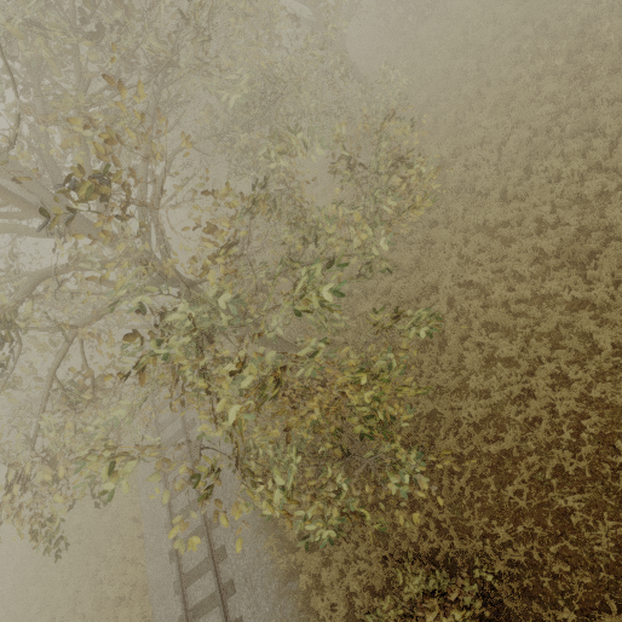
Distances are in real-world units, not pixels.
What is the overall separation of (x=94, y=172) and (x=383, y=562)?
36.2ft

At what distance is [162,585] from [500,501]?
38.5 ft

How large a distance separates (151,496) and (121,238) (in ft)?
19.2

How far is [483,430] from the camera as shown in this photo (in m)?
9.81

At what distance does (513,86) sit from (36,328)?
1692 cm

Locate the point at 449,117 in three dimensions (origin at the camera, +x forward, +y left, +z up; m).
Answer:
(15.58, -5.43, 7.49)

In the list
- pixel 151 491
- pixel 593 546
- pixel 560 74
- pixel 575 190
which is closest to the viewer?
pixel 593 546

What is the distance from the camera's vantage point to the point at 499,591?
8383 millimetres

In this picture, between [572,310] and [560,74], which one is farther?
[560,74]

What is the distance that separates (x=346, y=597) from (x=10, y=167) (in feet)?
42.3

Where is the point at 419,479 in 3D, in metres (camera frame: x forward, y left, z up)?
(7.58, -2.17, -3.39)

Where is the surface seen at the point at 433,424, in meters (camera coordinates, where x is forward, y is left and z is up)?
(11.03, -3.55, -3.30)

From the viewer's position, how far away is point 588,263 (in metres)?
10.7

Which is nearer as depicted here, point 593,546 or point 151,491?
point 593,546

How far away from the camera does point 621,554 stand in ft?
25.4

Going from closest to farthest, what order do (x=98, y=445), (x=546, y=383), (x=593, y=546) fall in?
(x=98, y=445) → (x=593, y=546) → (x=546, y=383)

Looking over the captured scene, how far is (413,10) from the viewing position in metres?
19.8

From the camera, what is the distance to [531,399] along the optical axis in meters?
9.31

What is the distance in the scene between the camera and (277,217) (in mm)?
9004

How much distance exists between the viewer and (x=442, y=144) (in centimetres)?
1509

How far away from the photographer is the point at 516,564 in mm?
8590

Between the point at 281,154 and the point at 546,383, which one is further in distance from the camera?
the point at 546,383

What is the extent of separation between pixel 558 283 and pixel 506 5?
13.0 meters
